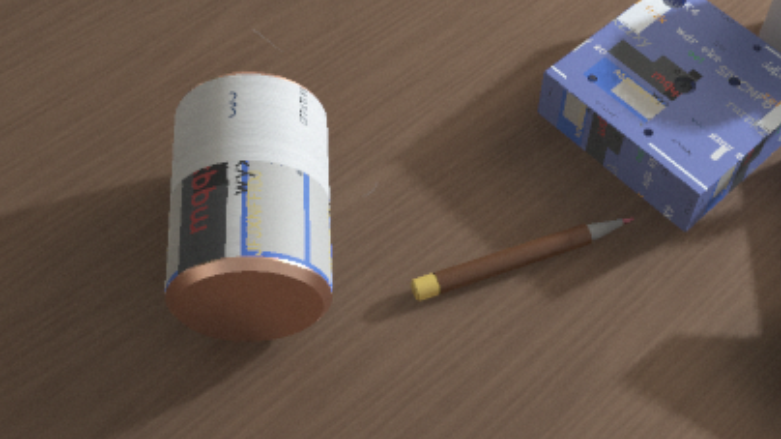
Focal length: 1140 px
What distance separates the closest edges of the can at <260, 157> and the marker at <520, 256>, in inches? 1.7
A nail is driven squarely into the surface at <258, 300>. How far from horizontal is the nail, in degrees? 0
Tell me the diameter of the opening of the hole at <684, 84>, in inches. 0.5
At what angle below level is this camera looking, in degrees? 57
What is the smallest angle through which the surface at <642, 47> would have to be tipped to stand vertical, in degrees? 90
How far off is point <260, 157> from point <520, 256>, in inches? 5.5
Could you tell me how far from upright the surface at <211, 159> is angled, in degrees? 68
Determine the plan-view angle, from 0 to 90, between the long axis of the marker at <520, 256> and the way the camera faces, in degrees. 71
